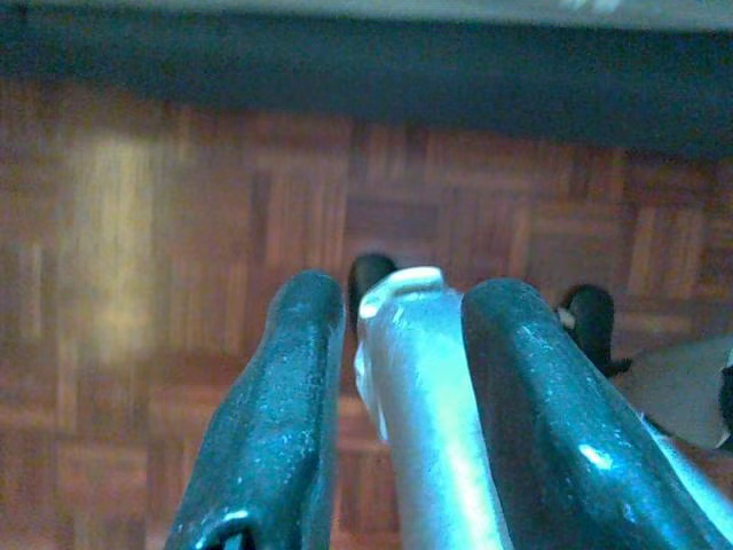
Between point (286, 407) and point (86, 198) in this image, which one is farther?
point (86, 198)

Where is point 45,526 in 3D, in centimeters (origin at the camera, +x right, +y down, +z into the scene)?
(-48.8, 37.6, 67.6)

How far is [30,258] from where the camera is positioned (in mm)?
638

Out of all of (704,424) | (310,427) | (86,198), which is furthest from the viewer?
(86,198)

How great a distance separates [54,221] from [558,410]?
746 millimetres

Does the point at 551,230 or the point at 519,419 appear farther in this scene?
the point at 551,230

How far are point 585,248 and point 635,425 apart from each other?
64.4cm

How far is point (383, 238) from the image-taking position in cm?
63.9

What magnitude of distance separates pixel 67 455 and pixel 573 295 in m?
0.733

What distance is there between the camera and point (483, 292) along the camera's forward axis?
93 mm

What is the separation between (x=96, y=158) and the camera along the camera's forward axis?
62.5 centimetres

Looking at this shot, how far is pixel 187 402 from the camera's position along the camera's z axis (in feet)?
2.145

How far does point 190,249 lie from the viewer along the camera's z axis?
0.637 meters

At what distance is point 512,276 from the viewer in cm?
64.6

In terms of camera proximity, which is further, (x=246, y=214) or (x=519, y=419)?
(x=246, y=214)

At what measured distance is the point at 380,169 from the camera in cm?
63.1

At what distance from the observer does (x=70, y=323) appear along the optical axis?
645 millimetres

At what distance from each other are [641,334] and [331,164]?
19.72 inches

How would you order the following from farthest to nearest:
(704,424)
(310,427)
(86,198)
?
(86,198), (704,424), (310,427)

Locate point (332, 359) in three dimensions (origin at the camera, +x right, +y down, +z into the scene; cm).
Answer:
(-0.6, 1.4, 7.5)

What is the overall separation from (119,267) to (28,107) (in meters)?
0.248

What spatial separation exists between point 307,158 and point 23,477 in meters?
0.626

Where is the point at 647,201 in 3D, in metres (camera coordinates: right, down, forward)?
(0.387, -0.103, 0.640)
